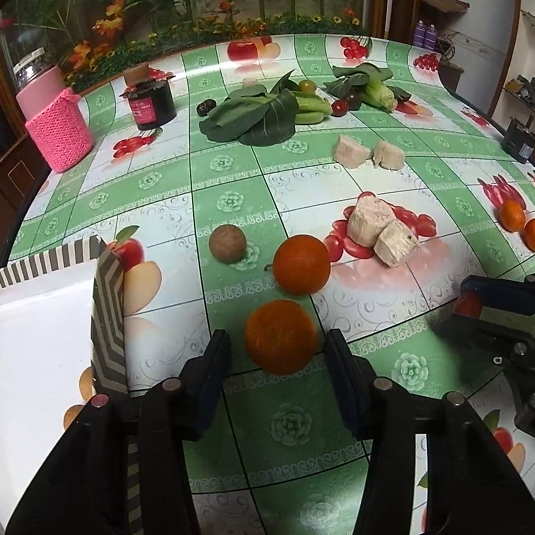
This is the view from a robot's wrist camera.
Operator: Give me the direct distance from the dark red-labelled jar seen at (148,95) to the orange seen at (280,337).
(a) 152 mm
(b) 37 mm
(c) 308 mm
(d) 75 mm
Robot: (c) 308 mm
Operator: How far is the dark red-labelled jar from me, looking through this camera?
(a) 464 mm
(b) 222 mm
(c) 970 mm
(d) 106 mm
Robot: (b) 222 mm
Operator: I'm about to grab the orange seen at (280,337). How wide is it?
(a) 96 mm
(b) 31 mm
(c) 54 mm
(d) 17 mm
Robot: (b) 31 mm
